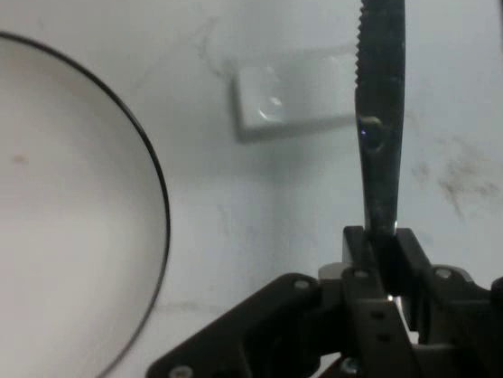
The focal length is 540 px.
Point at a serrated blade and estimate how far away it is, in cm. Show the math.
Location: (380, 89)
Opposite edges: (356, 88), (404, 89)
Size in the image = sqrt((404 - 356)^2 + (89 - 88)^2) = 48 px
Real size ≈ 1.4 cm
Distance = focal length * real size / size in the image = 540 * 1.4 / 48 = 15.8 cm
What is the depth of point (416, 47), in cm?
28.0
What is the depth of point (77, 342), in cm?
26.5
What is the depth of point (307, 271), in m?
0.278
